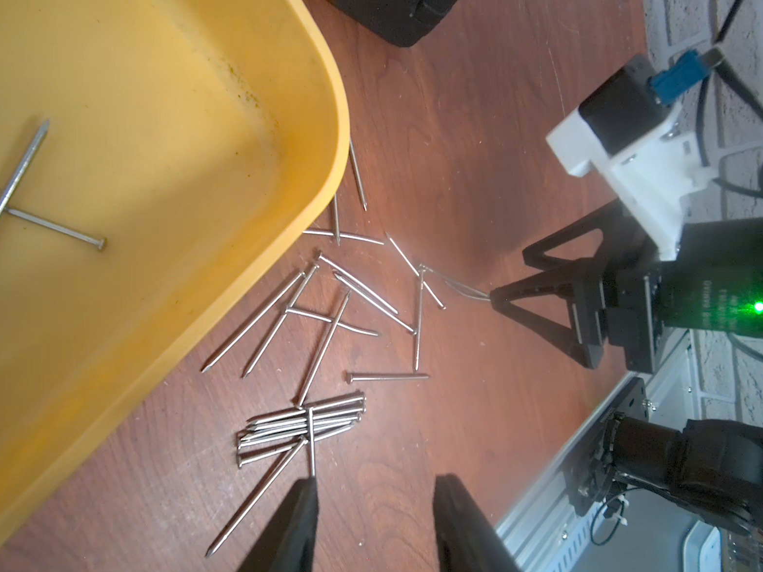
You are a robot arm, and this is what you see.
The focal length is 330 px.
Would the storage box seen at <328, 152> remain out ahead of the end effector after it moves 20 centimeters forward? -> No
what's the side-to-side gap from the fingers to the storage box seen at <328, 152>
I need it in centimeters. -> Close to 2.2 centimeters left.
